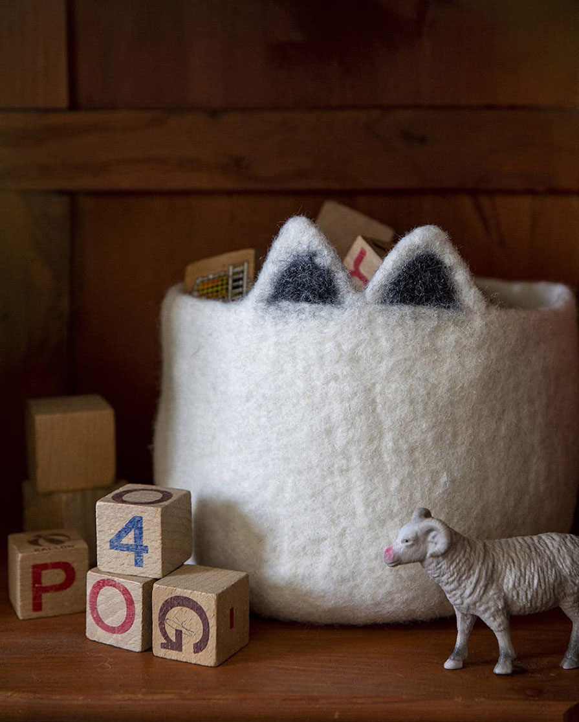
Q: For a 2 cm opening, is the plain wooden cube block seen at (64,511) narrow enough? Yes or no?
A: no
Q: Teleop here, how wide is the stack of wooden blocks seen at (160,582) so I can set the jaws (centimeters)? Number only.
A: 7.1
Q: Can you tell whether the wooden alphabet block seen at (200,614) is broader than 2 cm? Yes or no?
A: yes
